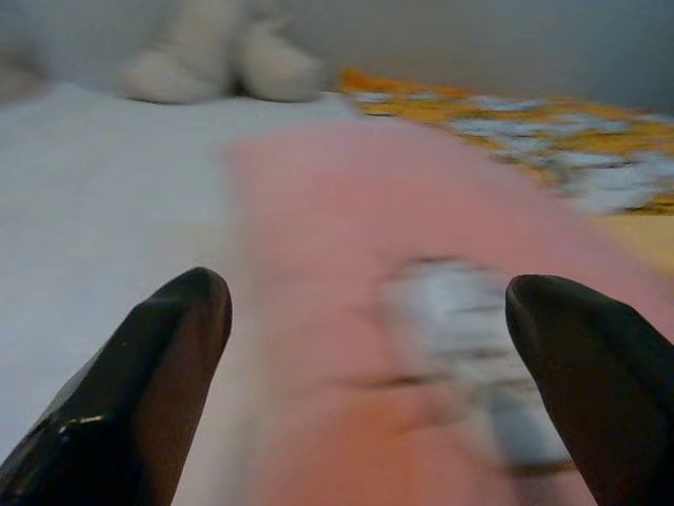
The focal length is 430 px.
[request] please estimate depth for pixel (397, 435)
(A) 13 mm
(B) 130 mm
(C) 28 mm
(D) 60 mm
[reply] B
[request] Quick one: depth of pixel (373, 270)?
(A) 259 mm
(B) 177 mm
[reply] B
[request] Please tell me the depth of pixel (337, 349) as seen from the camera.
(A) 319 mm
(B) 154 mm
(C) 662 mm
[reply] B
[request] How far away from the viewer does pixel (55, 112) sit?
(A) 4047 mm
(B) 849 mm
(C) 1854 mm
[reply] B
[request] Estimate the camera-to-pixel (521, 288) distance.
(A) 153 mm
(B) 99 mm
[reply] B
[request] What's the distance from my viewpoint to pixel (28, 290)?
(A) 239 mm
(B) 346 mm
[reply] B
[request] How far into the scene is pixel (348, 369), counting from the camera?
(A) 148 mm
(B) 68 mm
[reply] A
